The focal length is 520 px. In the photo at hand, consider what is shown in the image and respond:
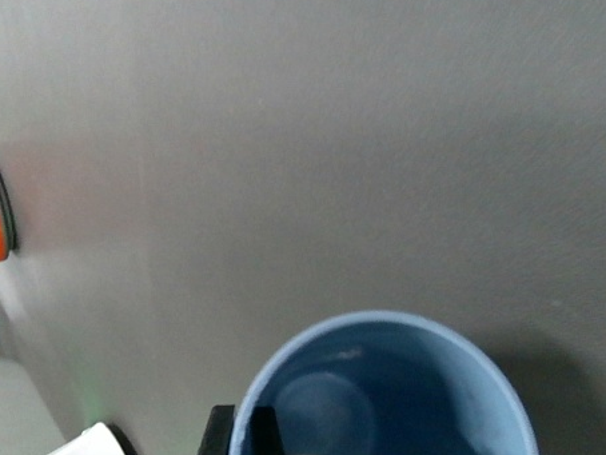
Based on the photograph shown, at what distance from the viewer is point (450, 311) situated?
0.19 metres

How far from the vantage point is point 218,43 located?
0.853ft

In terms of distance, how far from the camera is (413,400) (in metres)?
0.18

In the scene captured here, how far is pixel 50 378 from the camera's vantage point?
81.2cm

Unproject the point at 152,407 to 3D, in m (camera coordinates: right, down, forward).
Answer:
(-0.136, 0.164, 0.453)

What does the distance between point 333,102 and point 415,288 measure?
0.264 ft

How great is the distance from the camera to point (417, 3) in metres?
0.17

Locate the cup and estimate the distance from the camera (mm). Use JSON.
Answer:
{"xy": [383, 444], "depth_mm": 192}

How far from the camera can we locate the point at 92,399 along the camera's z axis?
62.0 cm

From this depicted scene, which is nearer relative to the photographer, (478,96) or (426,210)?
(478,96)

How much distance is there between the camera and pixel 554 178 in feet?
0.50

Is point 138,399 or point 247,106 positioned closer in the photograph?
point 247,106

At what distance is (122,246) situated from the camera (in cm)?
42.2

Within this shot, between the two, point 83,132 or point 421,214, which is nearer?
point 421,214

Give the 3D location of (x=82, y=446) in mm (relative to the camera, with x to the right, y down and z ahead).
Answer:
(-248, 245, 551)

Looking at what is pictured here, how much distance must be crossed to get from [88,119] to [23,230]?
37.2 cm

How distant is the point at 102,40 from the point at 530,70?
30.7cm

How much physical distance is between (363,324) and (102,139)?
1.049 ft
